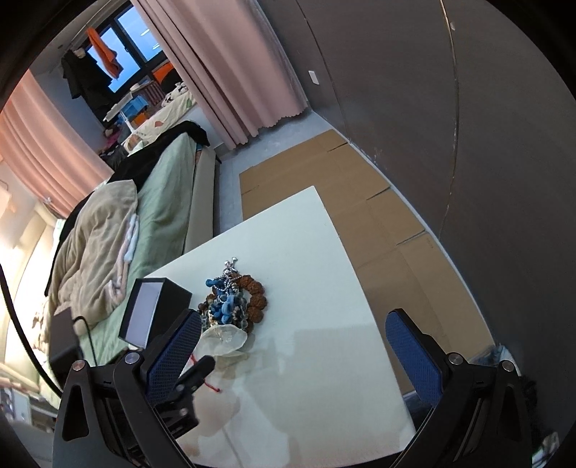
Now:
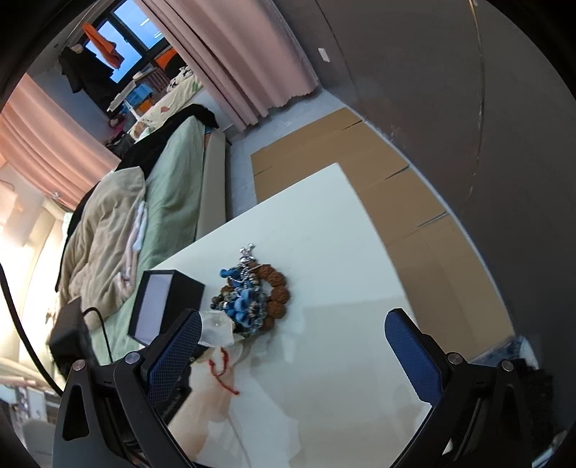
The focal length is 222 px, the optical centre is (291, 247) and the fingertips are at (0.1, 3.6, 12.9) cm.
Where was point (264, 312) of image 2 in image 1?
[246, 316]
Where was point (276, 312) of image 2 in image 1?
[254, 316]
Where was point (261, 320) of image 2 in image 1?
[241, 323]
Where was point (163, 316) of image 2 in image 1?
[152, 321]
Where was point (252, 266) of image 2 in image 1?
[234, 276]
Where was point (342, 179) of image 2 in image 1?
[318, 202]
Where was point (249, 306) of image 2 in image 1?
[233, 310]
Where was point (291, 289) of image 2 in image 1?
[268, 297]
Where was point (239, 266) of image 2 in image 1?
[223, 276]
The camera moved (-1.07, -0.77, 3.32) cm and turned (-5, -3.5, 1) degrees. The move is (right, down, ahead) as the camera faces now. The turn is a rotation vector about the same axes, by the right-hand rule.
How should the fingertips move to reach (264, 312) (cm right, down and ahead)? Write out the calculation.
In image 1: (246, 316)
Lens distortion: too large to triangulate
Depth by eye ~ 21.9 cm
Right of the camera ~ -2.7 cm
Down from the camera ~ 6.6 cm
From the fingertips = (right, down, depth) - fingertips = (-2.7, 6.6, 21.9) - (0.1, 3.6, 12.9) = (-2.8, 3.0, 9.0) cm
Would closing now pinch that exact spot? no
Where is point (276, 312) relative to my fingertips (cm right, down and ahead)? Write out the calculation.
In image 1: (254, 316)
Lens distortion: too large to triangulate
Depth by eye ~ 22.2 cm
Right of the camera ~ -1.5 cm
Down from the camera ~ 6.7 cm
From the fingertips = (right, down, depth) - fingertips = (-1.5, 6.7, 22.2) - (0.1, 3.6, 12.9) = (-1.6, 3.1, 9.3) cm
Would closing now pinch that exact spot? no
